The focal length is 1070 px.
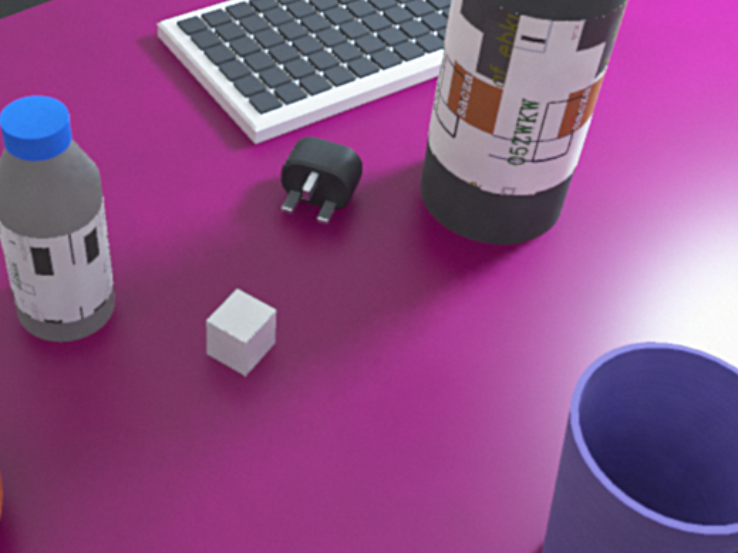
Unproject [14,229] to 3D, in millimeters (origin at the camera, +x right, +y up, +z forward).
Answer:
(-165, 22, 491)

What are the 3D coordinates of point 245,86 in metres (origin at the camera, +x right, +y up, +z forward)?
(-0.079, 0.122, 0.677)

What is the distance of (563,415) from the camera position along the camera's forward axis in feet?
1.80

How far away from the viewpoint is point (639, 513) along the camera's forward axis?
0.38m

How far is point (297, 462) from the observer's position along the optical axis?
51.4 centimetres

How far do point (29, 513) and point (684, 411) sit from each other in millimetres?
293

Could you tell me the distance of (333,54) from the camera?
713mm

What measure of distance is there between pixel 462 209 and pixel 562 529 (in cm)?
22.7

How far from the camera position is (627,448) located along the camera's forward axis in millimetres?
474

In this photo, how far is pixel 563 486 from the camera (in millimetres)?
425

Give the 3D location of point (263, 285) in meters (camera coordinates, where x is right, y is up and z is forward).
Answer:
(-0.058, -0.005, 0.588)

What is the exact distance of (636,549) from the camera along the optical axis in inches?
15.77

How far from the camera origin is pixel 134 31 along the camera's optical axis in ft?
2.41

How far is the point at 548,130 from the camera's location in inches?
22.22
